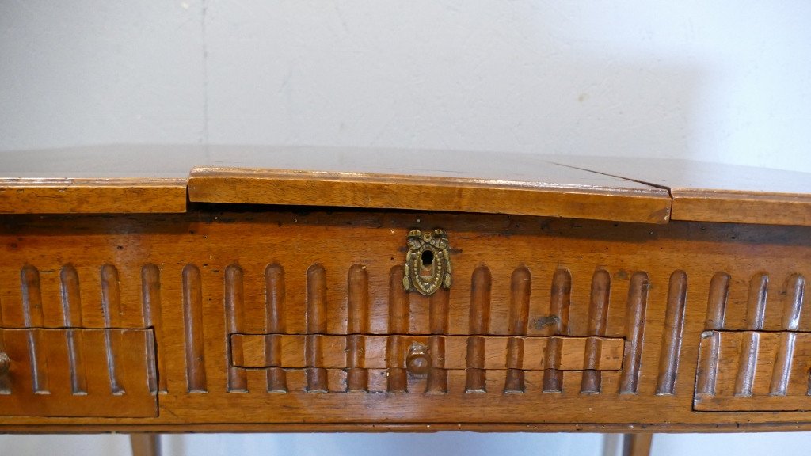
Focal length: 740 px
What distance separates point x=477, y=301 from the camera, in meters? 0.624 meters
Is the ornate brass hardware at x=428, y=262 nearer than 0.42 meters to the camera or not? no
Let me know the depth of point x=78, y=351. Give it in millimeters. 616 millimeters
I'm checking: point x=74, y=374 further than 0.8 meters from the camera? no
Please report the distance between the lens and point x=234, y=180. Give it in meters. 0.575 meters
